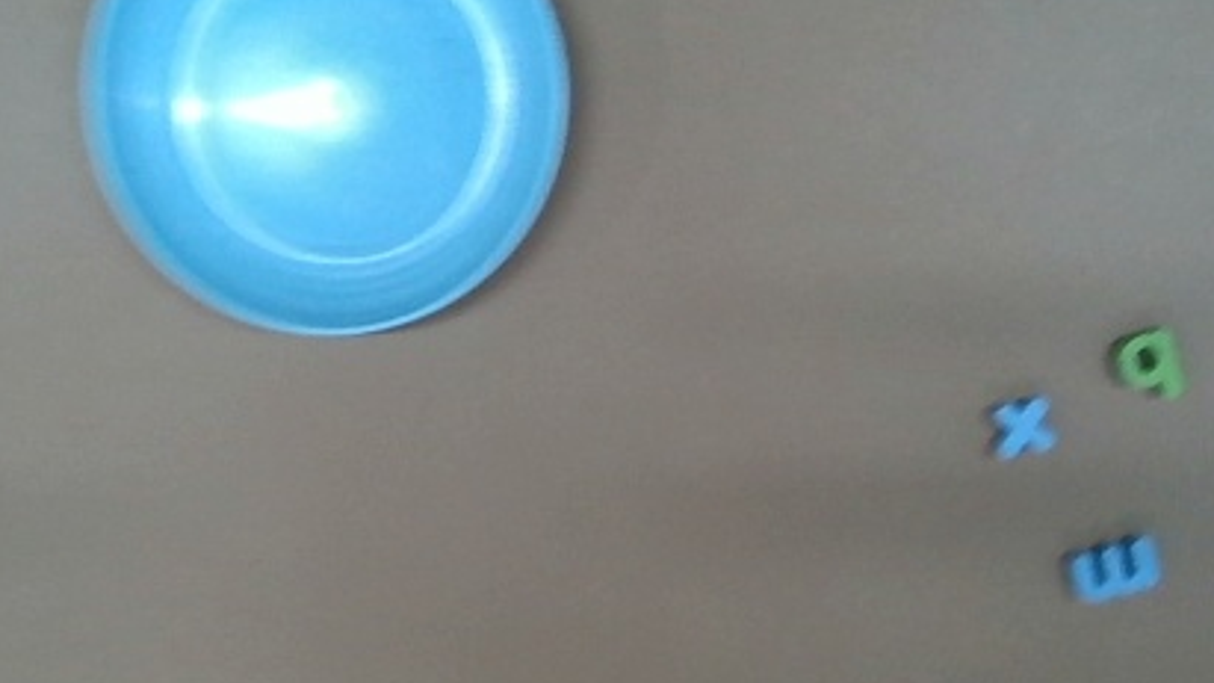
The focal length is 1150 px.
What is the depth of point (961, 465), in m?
0.523
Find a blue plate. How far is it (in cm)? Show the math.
Position in the image: (332, 87)
Opposite edges: (84, 90), (568, 90)
Apparent size = 568 - 84 = 484 px
Real size ≈ 20.2 cm
Depth = focal length × real size / apparent size = 1150 × 20.2 / 484 = 48.0 cm
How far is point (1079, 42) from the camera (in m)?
0.492
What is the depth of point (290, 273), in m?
0.501
